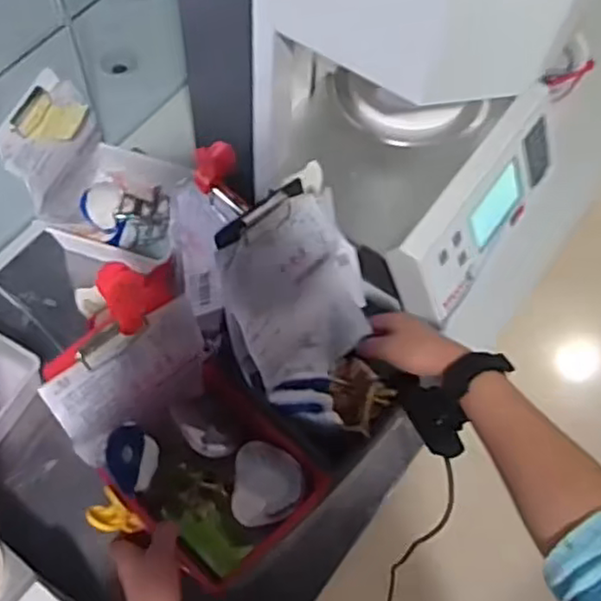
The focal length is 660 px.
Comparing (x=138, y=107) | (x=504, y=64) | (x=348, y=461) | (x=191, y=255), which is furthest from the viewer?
(x=138, y=107)

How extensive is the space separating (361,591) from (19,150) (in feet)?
3.691

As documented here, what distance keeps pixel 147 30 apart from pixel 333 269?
64.0cm

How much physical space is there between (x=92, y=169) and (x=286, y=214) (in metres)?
0.410

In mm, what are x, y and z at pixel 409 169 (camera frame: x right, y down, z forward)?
(137, -167, 865)

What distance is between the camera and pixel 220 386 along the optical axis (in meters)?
0.680

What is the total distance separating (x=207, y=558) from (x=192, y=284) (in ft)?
1.025

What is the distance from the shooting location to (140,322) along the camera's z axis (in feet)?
1.788

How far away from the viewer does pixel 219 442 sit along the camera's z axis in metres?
0.645

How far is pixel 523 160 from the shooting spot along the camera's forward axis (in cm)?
90.6

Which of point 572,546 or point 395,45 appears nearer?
point 572,546

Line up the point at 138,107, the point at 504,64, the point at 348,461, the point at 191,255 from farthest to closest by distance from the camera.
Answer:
1. the point at 138,107
2. the point at 191,255
3. the point at 348,461
4. the point at 504,64

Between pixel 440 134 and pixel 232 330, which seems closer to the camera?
pixel 232 330

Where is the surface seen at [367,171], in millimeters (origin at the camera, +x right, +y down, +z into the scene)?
(85, -165, 869)

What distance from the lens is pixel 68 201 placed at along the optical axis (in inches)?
35.01

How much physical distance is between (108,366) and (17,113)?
378 millimetres

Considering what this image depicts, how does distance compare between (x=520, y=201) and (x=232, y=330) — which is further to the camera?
(x=520, y=201)

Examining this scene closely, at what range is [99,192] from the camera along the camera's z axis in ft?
2.810

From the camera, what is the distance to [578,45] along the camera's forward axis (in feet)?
3.478

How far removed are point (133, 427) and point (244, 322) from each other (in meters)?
0.156

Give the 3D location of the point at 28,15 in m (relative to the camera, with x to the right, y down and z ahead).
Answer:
(-0.412, -0.432, 0.983)

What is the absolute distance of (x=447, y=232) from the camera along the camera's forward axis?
799 mm

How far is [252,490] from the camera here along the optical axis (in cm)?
63.4
